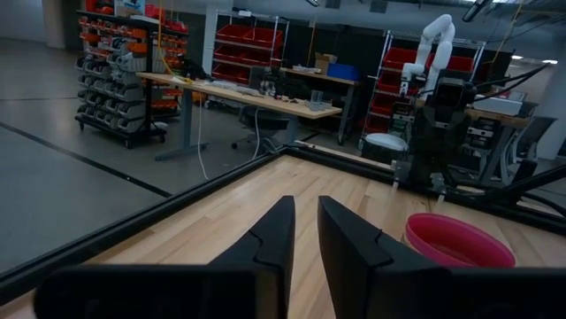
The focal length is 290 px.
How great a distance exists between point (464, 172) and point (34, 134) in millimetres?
4512

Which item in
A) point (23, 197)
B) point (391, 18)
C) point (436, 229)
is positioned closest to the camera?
point (436, 229)

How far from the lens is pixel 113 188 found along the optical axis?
2.404m

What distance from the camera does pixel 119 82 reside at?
3352 millimetres

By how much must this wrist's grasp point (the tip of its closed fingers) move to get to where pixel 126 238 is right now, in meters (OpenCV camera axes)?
(-0.219, 0.080, 0.264)

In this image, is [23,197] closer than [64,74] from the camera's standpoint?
Yes

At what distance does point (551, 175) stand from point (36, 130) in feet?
14.354

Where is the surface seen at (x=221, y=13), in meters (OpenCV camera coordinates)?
(-1.125, -2.642, 5.040)

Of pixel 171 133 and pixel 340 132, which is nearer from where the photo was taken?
pixel 171 133

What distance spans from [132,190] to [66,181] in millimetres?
538

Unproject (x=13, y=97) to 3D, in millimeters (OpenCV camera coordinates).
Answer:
(-3805, -916, 3981)

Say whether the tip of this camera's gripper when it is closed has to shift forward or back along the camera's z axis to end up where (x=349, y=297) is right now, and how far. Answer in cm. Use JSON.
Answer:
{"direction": "back", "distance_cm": 3.5}

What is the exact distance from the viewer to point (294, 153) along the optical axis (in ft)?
2.833

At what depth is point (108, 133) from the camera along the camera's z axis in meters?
3.613

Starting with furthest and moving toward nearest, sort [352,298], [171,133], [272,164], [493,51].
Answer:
[493,51] > [171,133] > [272,164] > [352,298]

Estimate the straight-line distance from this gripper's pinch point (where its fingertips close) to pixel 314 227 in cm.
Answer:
38.3

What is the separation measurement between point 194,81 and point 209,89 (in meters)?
0.598

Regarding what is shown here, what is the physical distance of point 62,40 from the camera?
210.30 inches

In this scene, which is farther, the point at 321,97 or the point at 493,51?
the point at 493,51

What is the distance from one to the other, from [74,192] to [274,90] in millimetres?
1946

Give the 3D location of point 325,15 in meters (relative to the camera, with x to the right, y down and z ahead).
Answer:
(0.710, -2.630, 5.083)

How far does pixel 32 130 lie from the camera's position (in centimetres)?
325.3

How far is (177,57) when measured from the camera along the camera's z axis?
11.430 ft

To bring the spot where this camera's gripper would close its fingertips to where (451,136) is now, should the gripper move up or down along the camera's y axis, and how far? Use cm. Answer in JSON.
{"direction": "up", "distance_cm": 6.9}

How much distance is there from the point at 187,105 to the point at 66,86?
297.9cm

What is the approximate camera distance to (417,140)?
0.689m

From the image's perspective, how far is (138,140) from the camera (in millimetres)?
3557
